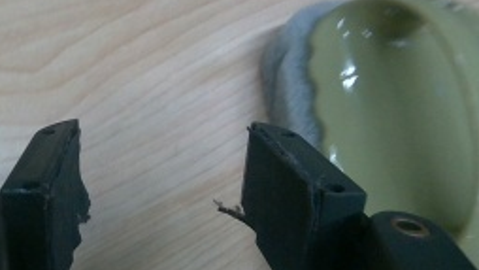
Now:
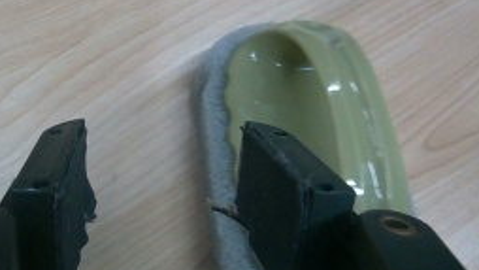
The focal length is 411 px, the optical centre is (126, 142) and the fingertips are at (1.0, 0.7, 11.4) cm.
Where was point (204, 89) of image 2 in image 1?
[283, 61]
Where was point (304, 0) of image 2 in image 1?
out of view
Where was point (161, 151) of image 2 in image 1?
[229, 127]
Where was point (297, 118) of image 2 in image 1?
[394, 94]
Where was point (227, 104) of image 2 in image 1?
[312, 77]
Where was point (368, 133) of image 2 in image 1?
out of view
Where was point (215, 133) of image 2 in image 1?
[299, 106]
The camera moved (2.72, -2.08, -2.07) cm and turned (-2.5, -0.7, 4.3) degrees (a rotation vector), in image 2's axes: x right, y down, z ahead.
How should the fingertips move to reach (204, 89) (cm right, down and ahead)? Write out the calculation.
In image 1: (283, 61)
Lens distortion: small
Corrected for the turn = (283, 61) rotated by (2.5, 0.7, -4.3) degrees = (283, 30)
Disparity in x = 283 − 204 = 79 px
Pixels from centre = 283 − 126 = 157 px
Depth = (focal length × move right − pixels from centre × move ahead) / disparity = (411 × 2.72 − 157 × (-2.07)) / 79 = (1117.92 − (-324.99)) / 79 = 1442.91 / 79 = 18.3 cm
Right of the camera = (x − centre x) × depth / focal length = (204 − 126) × 18.3 / 411 = 3.5 cm
Down from the camera = (y − centre y) × depth / focal length = (89 − 142) × 18.3 / 411 = -2.4 cm
Offset = (right, down, depth) − fingertips = (3.5, -2.4, 18.3) − (1.0, 0.7, 11.4) = (2.5, -3.1, 6.9) cm
Is that point where the fingertips would close? no
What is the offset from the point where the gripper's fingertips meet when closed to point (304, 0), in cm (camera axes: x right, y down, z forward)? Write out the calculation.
In image 1: out of view, so can't triangulate
Estimated depth ≈ 22.6 cm
Right of the camera = (x − centre x) × depth / focal length = (304 − 126) × 22.6 / 411 = 9.8 cm
Down from the camera = (y − centre y) × depth / focal length = (0 − 142) × 22.6 / 411 = -7.8 cm
Offset = (right, down, depth) − fingertips = (9.8, -7.8, 22.6) − (1.0, 0.7, 11.4) = (8.8, -8.5, 11.2) cm
Is that point where the fingertips would close? no
